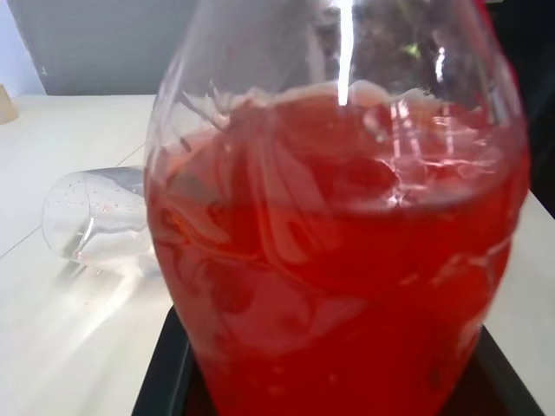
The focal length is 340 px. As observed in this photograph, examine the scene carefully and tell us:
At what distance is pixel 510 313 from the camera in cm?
18.9

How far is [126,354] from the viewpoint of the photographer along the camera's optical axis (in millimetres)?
186

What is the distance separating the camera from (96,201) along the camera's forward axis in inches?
8.60

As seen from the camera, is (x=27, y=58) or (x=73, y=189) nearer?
(x=73, y=189)

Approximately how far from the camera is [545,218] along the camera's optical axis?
0.775ft

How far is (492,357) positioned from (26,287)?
274mm

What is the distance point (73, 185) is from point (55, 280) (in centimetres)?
7.3

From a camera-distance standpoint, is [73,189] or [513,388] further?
[73,189]

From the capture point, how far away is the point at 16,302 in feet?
0.729

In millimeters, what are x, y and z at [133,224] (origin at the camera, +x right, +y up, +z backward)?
(-94, -9, -223)

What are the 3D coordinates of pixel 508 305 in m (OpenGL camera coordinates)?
(0.133, -0.055, -0.193)

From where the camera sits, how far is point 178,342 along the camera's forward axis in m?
0.066

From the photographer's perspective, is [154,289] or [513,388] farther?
[154,289]

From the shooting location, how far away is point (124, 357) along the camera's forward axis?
0.184 metres

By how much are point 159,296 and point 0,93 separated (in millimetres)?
554

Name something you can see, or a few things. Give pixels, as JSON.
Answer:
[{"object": "wine glass", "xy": [91, 217]}, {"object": "red drink", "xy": [338, 261]}]

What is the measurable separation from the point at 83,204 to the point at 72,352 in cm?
8.8

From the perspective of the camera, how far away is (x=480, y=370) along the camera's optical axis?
64 millimetres
